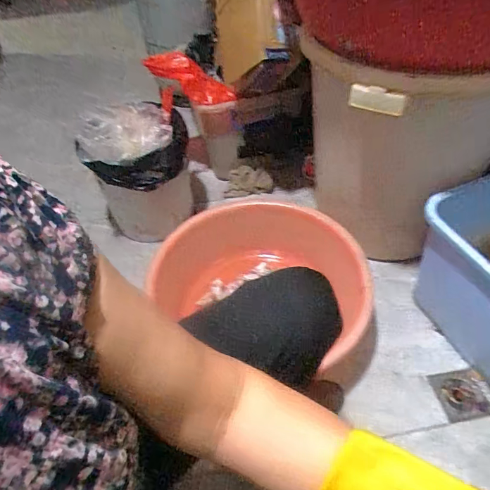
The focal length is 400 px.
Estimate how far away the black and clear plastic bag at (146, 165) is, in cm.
108.8
